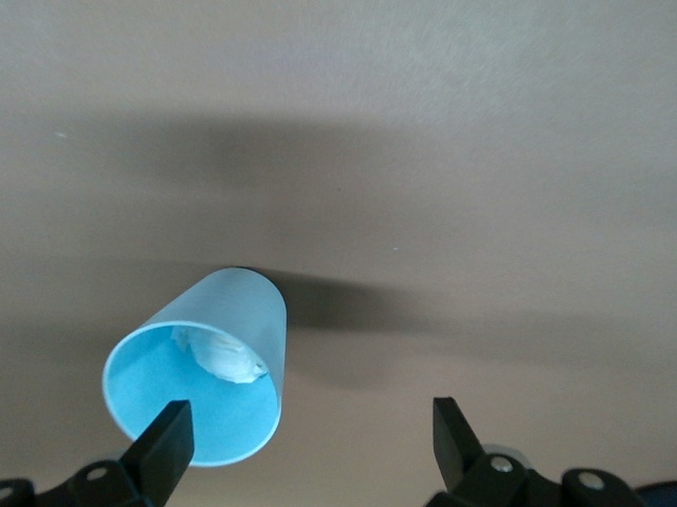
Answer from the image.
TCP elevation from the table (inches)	3.4
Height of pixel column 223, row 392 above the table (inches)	1.6
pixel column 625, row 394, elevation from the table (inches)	0.0
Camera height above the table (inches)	8.5
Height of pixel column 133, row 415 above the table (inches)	2.8
